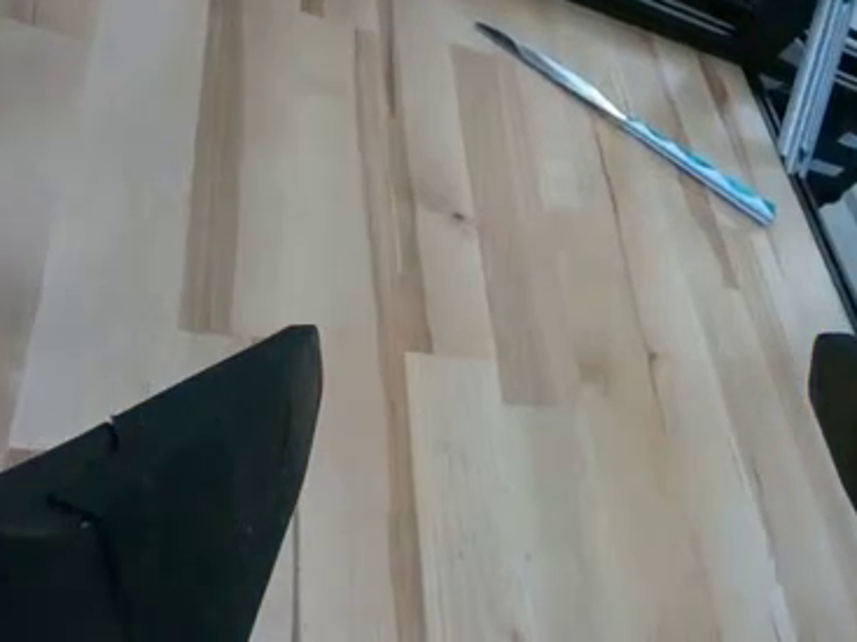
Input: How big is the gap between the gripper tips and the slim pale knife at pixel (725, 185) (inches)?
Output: 15.9 inches
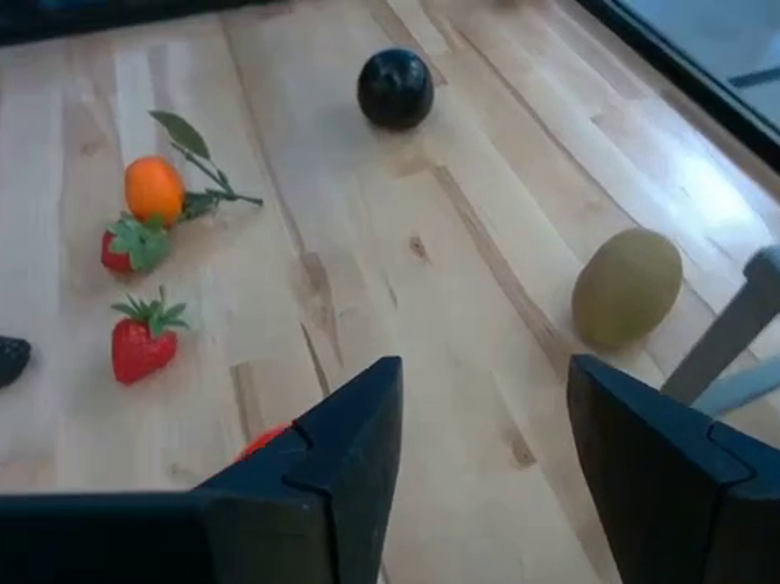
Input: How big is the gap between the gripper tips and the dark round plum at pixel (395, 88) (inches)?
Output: 13.0 inches
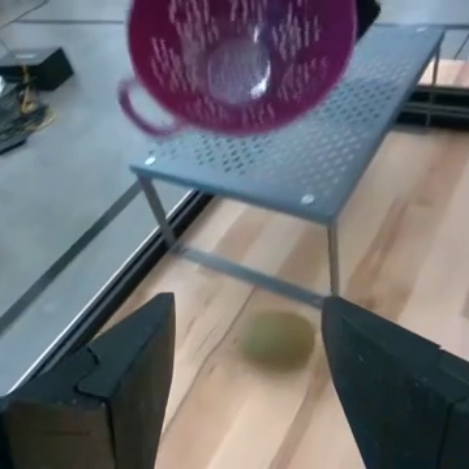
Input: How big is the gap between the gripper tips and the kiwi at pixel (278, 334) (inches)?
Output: 10.5 inches
